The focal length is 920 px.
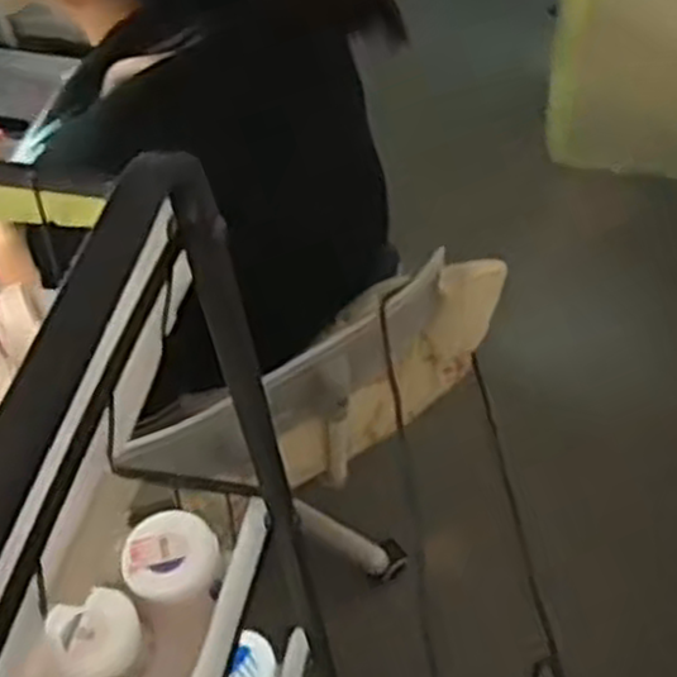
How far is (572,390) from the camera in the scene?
155.4 centimetres

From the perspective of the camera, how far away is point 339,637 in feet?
4.527

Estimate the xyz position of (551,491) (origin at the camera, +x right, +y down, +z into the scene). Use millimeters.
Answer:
(363, 257, 1533)

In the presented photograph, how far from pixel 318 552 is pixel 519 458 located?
38.7cm

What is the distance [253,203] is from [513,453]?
898 millimetres

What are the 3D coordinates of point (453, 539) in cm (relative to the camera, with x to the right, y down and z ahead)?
(18.1, 30.7, 141.5)

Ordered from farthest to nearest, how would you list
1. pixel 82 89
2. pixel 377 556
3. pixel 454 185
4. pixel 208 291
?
pixel 454 185 → pixel 377 556 → pixel 82 89 → pixel 208 291

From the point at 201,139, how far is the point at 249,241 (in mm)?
108

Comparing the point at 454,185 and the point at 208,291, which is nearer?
the point at 208,291

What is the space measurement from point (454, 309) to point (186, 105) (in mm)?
366

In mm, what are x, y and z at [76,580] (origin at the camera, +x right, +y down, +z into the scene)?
(-86, 80, 327)

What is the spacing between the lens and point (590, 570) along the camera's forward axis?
1474 mm

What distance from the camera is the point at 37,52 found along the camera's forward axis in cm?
119.1

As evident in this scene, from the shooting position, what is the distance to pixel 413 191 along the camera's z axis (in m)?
1.592

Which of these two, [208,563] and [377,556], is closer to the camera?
[208,563]

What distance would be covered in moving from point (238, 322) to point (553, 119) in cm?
156.1

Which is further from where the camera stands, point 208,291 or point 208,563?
point 208,563

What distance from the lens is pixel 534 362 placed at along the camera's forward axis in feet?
5.184

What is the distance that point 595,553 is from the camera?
4.853 feet

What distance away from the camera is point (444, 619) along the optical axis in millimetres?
1398

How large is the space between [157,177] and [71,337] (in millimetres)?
63

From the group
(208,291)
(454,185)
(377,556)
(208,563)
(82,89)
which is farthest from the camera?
(454,185)

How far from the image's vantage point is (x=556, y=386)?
156.4 cm
